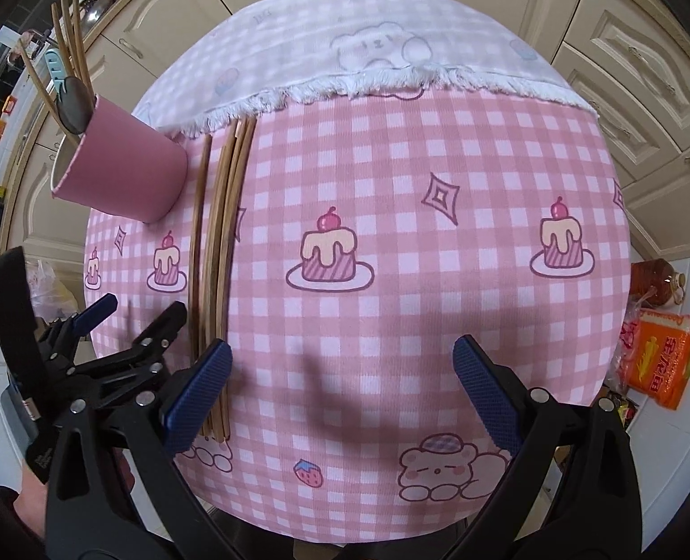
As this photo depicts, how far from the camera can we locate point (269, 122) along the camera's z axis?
0.184m

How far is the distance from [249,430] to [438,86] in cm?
28.9

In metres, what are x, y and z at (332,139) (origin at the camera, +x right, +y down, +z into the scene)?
(-0.008, -0.096, 0.172)

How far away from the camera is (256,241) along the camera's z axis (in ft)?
0.594

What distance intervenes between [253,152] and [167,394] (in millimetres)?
177

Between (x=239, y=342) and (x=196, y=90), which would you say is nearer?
(x=239, y=342)

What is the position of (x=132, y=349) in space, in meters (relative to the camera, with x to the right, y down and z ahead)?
(-0.122, 0.043, 0.121)

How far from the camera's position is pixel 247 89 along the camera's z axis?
189 mm

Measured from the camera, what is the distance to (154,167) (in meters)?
0.165

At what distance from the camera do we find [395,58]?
16.1 cm

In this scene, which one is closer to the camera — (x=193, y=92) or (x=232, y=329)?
(x=232, y=329)

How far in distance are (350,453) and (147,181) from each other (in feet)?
0.812

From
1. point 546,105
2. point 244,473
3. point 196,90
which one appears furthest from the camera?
point 196,90

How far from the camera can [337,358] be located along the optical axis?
0.166 meters

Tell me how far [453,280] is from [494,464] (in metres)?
0.134

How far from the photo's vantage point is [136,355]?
11.7 centimetres

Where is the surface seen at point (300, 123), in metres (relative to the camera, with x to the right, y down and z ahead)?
(-0.033, -0.114, 0.178)

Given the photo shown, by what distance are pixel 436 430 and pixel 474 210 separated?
0.453ft

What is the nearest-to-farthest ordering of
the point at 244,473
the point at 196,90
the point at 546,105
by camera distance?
1. the point at 546,105
2. the point at 244,473
3. the point at 196,90

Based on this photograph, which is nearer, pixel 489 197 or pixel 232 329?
pixel 489 197

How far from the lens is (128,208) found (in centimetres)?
16.9

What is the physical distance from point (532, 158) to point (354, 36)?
0.176 meters

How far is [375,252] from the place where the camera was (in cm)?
16.3
